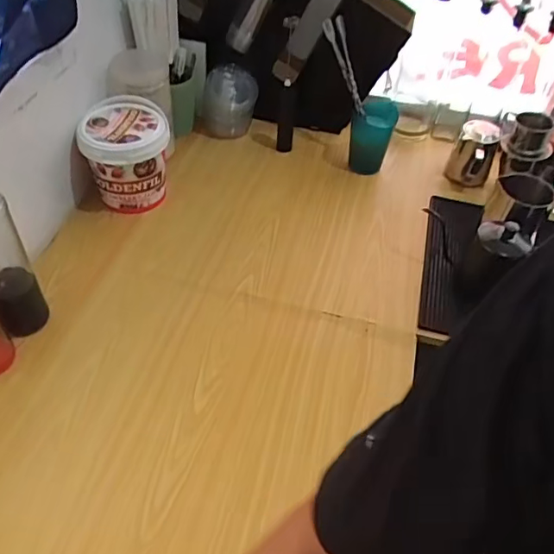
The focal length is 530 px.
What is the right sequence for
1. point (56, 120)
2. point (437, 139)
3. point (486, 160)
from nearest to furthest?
point (56, 120) < point (486, 160) < point (437, 139)

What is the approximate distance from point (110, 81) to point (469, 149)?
596 millimetres

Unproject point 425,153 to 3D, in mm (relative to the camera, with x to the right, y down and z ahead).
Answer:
(283, -235, 1004)

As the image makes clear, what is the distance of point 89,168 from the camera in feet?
2.610

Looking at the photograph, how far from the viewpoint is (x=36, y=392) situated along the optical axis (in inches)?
25.43

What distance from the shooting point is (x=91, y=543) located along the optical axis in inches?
23.47

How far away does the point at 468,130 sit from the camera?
892 millimetres

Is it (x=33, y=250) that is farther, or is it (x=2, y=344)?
(x=33, y=250)

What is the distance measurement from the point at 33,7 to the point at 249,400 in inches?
21.41

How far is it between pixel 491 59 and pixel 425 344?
1.955ft

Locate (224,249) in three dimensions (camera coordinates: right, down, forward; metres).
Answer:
(-0.080, -0.042, 0.810)

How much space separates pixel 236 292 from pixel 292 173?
0.285 meters

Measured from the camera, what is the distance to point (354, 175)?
3.131 feet

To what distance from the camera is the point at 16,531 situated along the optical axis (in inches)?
22.90

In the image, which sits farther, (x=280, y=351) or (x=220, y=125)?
(x=220, y=125)

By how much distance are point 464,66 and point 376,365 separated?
644 millimetres

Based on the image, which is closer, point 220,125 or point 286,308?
point 286,308

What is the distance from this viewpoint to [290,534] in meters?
0.360

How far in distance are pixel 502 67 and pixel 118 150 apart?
727mm

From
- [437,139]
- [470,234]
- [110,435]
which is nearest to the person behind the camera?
[110,435]

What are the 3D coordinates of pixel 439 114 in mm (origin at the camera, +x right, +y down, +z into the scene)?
(317, -317, 1028)

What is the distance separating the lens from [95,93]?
81.9 centimetres

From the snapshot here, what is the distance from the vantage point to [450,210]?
2.879ft
